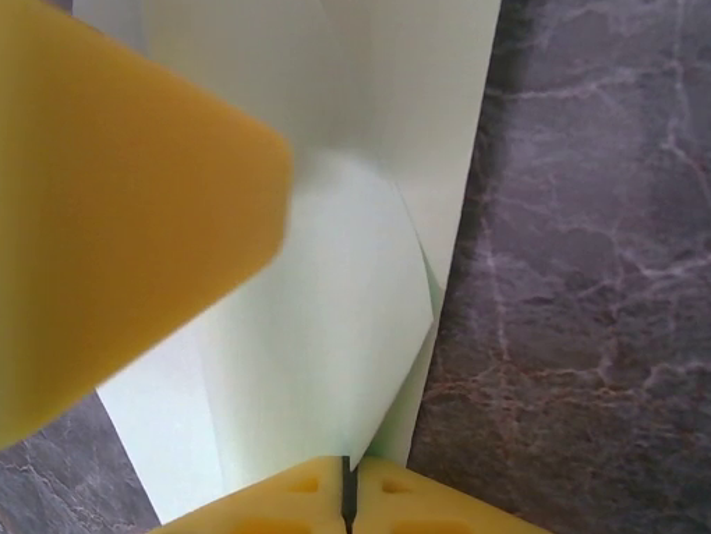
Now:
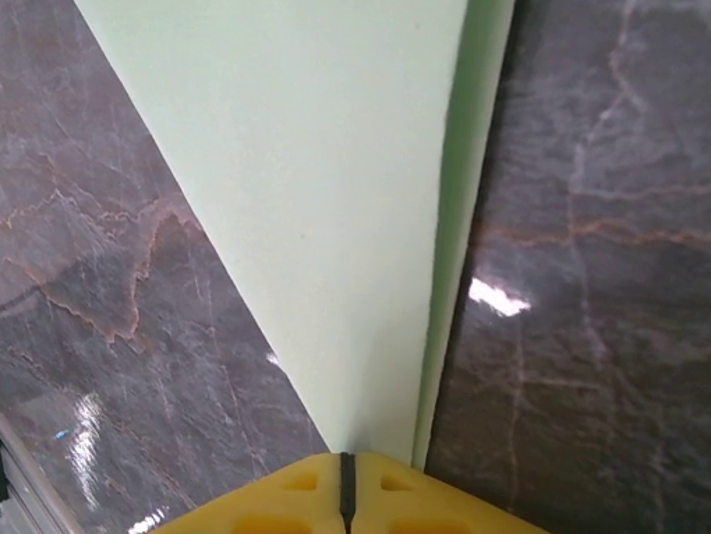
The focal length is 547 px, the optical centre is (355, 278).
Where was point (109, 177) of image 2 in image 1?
[87, 486]
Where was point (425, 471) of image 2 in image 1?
on the gripper
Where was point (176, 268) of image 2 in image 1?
out of view
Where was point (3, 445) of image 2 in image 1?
out of view
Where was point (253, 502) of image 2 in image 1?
on the gripper
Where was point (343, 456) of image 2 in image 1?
on the gripper
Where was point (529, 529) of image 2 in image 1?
on the gripper
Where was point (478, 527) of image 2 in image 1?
on the gripper
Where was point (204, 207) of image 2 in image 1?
out of view
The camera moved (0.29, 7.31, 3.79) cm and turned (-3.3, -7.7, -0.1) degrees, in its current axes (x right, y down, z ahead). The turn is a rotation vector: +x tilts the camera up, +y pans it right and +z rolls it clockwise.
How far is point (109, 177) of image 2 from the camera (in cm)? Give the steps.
Same point in image 1: (87, 486)
Lens distortion: small
Without the rotation = (87, 486) rotated by (3.3, 7.7, 0.1) degrees = (177, 440)
Shift in y = 440 - 177 = 263 px
Pixels from centre = 440 - 278 = 162 px
Depth = (focal length * move down - pixels from centre * move ahead) / shift = (547 * 7.31 - 162 * 3.79) / 263 = (3998.57 - 613.98) / 263 = 3384.59 / 263 = 12.9 cm
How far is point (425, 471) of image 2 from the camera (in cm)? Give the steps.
Same point in image 1: it moves with the camera, so can't triangulate
Depth: about 8.4 cm
